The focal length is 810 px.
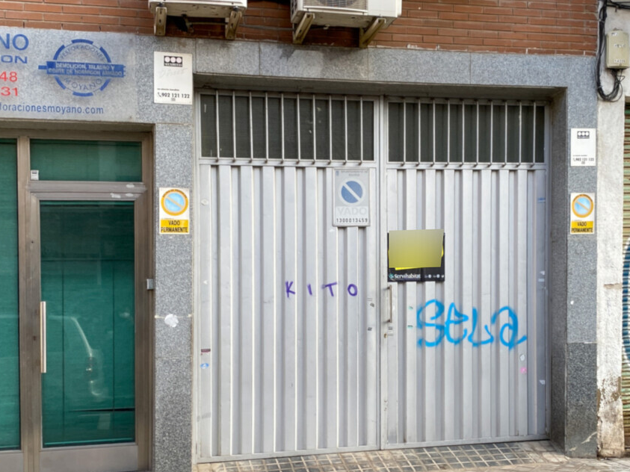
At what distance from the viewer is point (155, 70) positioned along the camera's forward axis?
5.61 m

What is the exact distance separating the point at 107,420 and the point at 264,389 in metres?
1.12

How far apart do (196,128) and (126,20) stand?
35.0 inches

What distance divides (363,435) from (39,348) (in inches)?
96.3

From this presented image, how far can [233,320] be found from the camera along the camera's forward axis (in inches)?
239

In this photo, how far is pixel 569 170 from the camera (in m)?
6.08

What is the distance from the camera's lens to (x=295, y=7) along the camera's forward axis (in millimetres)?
5478

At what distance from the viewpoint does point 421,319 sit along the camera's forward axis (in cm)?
630

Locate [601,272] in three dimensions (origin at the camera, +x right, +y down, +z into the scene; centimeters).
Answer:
(225, 29, 621)

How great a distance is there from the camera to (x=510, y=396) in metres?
6.44

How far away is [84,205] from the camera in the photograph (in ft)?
19.1

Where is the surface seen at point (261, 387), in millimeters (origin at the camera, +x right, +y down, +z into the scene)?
(-394, 1125, 6129)

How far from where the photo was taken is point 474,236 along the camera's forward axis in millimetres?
6340

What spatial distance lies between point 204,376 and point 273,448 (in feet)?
2.52

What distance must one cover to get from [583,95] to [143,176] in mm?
3366

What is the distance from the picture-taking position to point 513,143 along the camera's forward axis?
21.0 ft

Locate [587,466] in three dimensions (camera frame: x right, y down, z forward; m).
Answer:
(2.06, 1.75, 6.05)

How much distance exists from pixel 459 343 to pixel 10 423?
10.8ft
